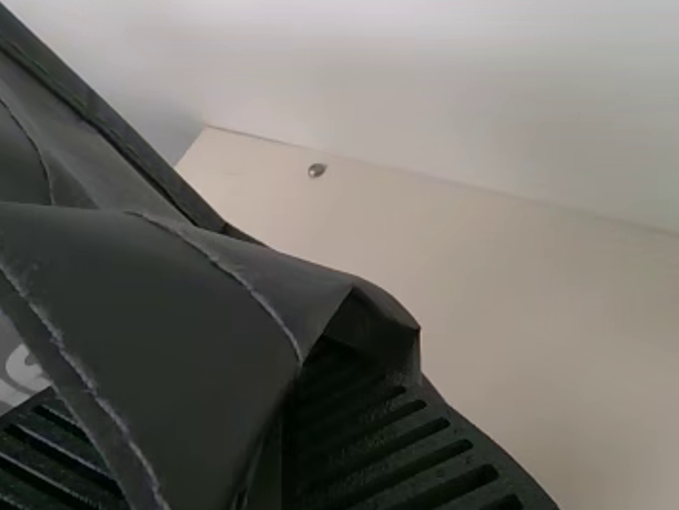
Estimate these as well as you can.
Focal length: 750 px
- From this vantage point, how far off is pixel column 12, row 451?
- 0.083 m.
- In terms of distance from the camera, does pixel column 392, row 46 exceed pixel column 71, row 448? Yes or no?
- Yes.
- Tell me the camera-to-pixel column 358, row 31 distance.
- 0.474 m.
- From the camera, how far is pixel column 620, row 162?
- 0.433 m.
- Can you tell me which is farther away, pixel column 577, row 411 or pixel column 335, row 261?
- Pixel column 335, row 261.
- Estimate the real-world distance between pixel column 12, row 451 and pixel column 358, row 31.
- 0.426 m.
